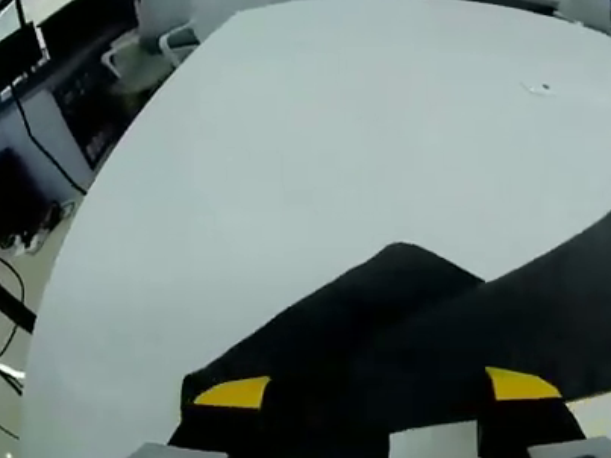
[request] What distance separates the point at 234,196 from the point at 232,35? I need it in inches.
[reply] Around 18.3 in, point to point.
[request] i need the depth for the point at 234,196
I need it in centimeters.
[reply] Maybe 21.2 cm.
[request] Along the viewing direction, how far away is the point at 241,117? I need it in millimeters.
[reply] That's 281 mm.
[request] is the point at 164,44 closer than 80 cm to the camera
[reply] No
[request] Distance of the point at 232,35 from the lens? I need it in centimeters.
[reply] Maybe 51.7 cm.
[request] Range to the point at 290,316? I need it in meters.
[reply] I'd say 0.140 m.
